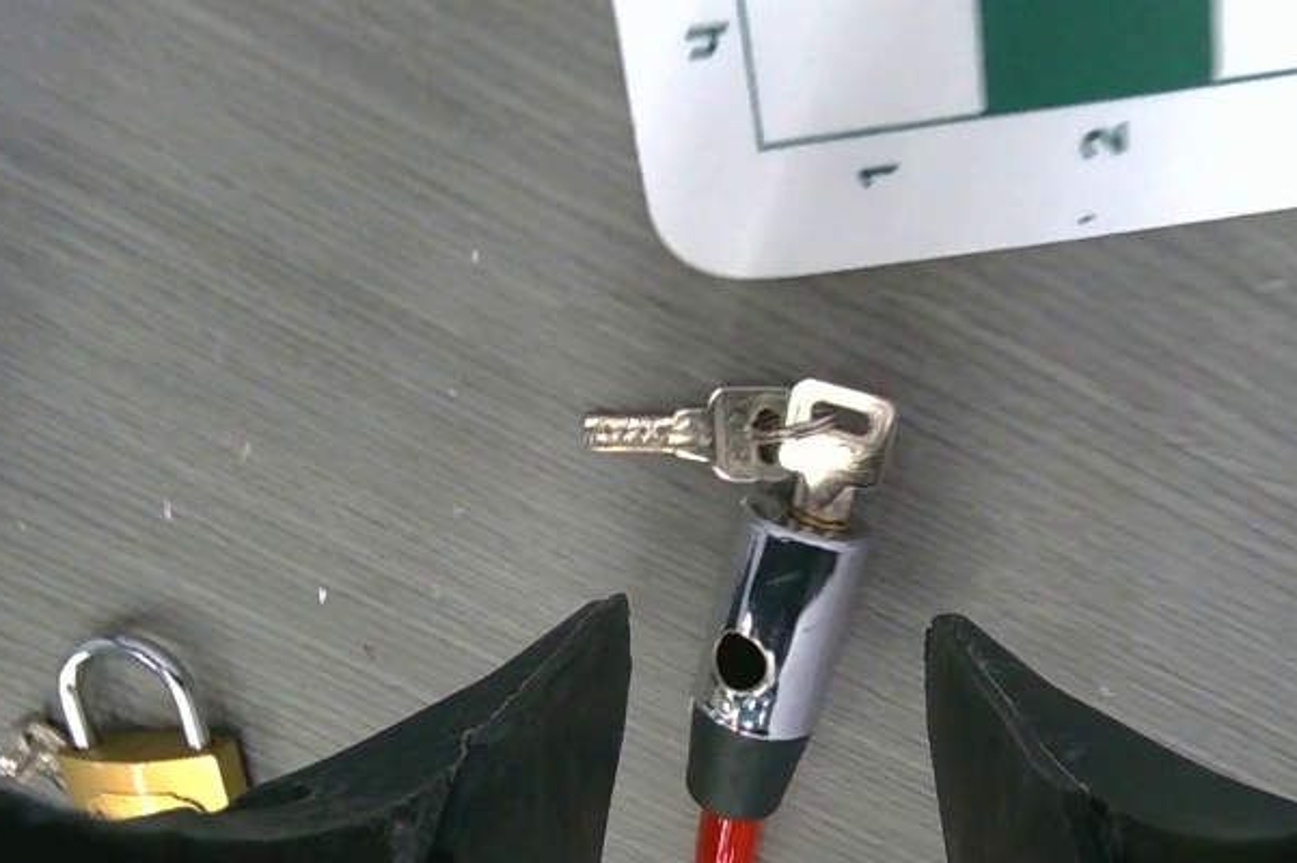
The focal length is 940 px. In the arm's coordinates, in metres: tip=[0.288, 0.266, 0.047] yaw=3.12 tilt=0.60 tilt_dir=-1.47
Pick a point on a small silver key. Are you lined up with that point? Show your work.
Small silver key: pixel (726, 432)
Going straight down, the gripper lands at: (773, 601)
Gap right in the picture ~ -0.011 m
Gap up in the picture ~ 0.025 m
Picture right, in the arm's axes = (cos(yaw), sin(yaw)) = (cos(3.12), sin(3.12)) = (-1.000, 0.022)
Picture up, in the arm's axes = (-sin(yaw), cos(yaw)) = (-0.022, -1.000)
Move = gap right * picture right + gap up * picture up = -0.011 * (-1.000, 0.022) + 0.025 * (-0.022, -1.000) = (0.010, -0.025) m
New position = tip + move = (0.288, 0.266) + (0.010, -0.025) = (0.298, 0.241) m
Length of the move = sqrt(0.010**2 + (-0.025)**2) = 0.027 m
Lined up (within 0.02 m)? 0.027 >= 0.02, so no
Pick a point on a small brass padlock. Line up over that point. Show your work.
Small brass padlock: pixel (143, 771)
Going straight down, the gripper lands at: (773, 601)
Gap right in the picture ~ -0.134 m
Gap up in the picture ~ -0.048 m
Picture right, in the arm's axes = (cos(yaw), sin(yaw)) = (cos(3.12), sin(3.12)) = (-1.000, 0.022)
Picture up, in the arm's axes = (-sin(yaw), cos(yaw)) = (-0.022, -1.000)
Move = gap right * picture right + gap up * picture up = -0.134 * (-1.000, 0.022) + (-0.048) * (-0.022, -1.000) = (0.135, 0.045) m
New position = tip + move = (0.288, 0.266) + (0.135, 0.045) = (0.423, 0.311) m
Length of the move = sqrt(0.135**2 + 0.045**2) = 0.142 m
Lined up before moving (within 0.02 m)? 0.142 >= 0.02, so no
